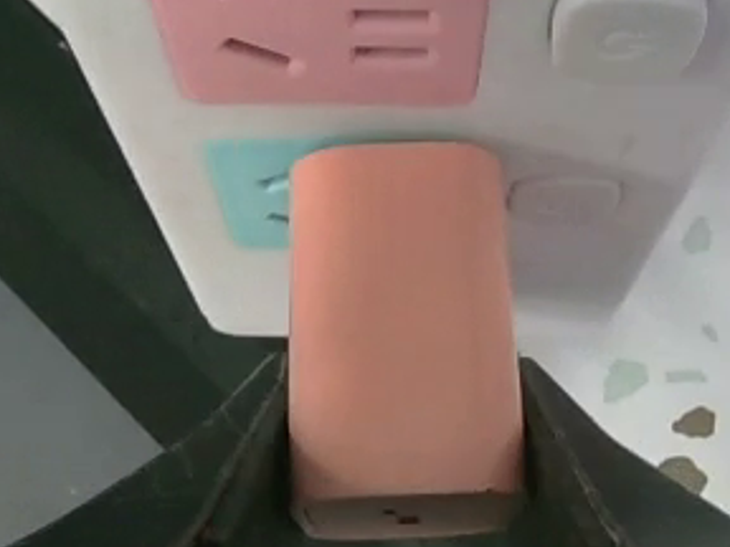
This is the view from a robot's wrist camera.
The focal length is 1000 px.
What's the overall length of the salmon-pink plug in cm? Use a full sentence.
The physical length of the salmon-pink plug comes to roughly 4.8 cm.

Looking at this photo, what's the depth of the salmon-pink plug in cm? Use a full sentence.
The camera is separated from the salmon-pink plug by 11.6 cm.

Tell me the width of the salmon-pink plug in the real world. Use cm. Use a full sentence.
The salmon-pink plug has a width of 2.6 cm.

